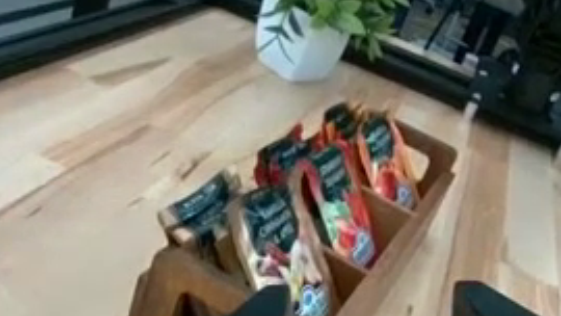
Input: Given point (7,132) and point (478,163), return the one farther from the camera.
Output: Point (478,163).
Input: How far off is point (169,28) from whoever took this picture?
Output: Around 63.7 cm.
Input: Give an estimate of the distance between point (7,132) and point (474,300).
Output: Around 36.0 cm.
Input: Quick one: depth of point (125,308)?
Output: Around 30.8 cm.
